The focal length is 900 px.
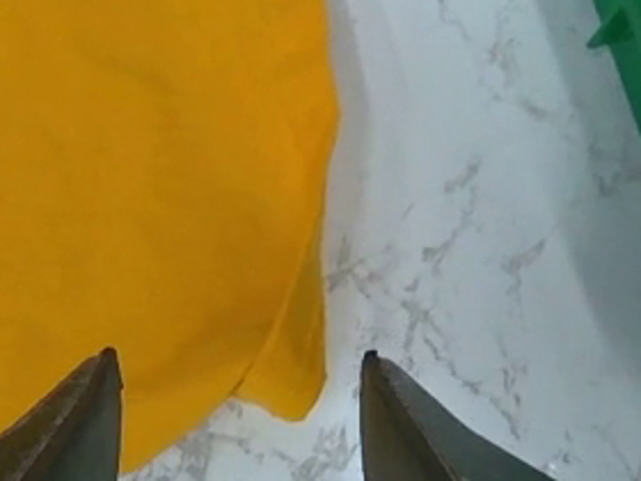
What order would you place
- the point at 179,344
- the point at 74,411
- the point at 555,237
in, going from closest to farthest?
the point at 74,411
the point at 179,344
the point at 555,237

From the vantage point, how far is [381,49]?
1.037 feet

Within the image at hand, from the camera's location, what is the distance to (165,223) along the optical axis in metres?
0.298

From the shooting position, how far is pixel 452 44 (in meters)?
0.316

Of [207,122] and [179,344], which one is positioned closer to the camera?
[179,344]

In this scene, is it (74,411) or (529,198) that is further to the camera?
(529,198)

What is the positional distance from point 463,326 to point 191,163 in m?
0.105

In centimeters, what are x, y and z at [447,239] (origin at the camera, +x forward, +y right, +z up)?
(30.3, 4.2, 0.0)

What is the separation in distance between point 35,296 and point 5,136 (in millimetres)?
58

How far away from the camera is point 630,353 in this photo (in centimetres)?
29.6

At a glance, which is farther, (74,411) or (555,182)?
(555,182)

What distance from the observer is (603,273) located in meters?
0.301

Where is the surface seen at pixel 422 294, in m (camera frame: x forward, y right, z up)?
(0.299, 0.033, -0.018)

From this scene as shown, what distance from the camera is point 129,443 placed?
0.272 m

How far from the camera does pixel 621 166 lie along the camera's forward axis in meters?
0.308

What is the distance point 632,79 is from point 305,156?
11.2cm

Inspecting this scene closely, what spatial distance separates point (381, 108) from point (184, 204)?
0.247 feet

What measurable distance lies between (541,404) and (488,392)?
17 mm

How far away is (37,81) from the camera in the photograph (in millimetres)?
310

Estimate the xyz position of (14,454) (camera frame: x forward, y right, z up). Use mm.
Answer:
(99, -35, -24)

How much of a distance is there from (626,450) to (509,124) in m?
0.113

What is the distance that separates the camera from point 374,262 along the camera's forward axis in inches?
11.84

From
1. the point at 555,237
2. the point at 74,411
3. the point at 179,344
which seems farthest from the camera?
the point at 555,237
